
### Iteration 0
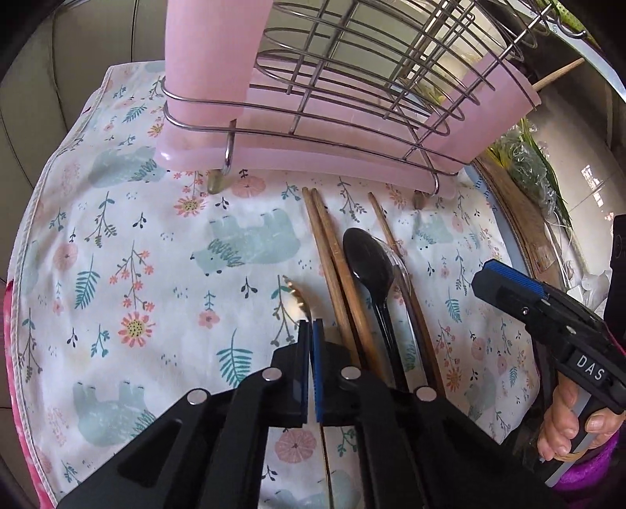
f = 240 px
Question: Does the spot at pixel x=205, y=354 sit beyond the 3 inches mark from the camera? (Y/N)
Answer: Y.


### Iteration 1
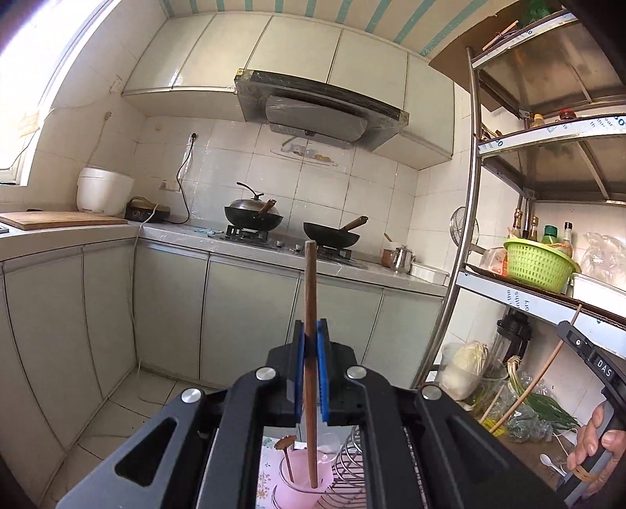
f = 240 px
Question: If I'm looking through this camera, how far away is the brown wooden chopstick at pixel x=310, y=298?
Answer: It's 5.1 inches away.

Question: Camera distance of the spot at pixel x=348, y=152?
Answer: It's about 59.8 inches away.

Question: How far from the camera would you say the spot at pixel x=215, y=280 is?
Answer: The spot at pixel x=215, y=280 sits about 38.5 inches away.

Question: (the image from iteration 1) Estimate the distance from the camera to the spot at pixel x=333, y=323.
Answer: About 42.7 inches from the camera.

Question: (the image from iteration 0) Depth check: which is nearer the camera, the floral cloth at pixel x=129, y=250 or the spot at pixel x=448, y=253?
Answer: It looks like the floral cloth at pixel x=129, y=250 is nearer.

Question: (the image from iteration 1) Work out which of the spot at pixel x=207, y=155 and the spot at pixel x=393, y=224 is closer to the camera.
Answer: Looks like the spot at pixel x=207, y=155.

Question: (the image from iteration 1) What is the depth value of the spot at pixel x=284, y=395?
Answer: Looks like 2.8 inches.

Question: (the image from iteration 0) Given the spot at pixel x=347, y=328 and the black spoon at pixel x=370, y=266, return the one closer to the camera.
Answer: The spot at pixel x=347, y=328 is closer.

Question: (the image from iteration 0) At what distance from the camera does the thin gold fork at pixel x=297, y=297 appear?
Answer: Around 5.5 inches.

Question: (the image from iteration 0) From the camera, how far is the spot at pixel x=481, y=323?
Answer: The spot at pixel x=481, y=323 sits about 7.5 inches away.

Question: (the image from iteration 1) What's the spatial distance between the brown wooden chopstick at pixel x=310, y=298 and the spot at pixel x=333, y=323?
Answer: About 39.0 inches.

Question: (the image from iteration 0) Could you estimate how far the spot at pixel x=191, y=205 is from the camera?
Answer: Roughly 5.6 inches from the viewpoint.

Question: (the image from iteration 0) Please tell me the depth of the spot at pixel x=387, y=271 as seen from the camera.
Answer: Approximately 6.3 inches.

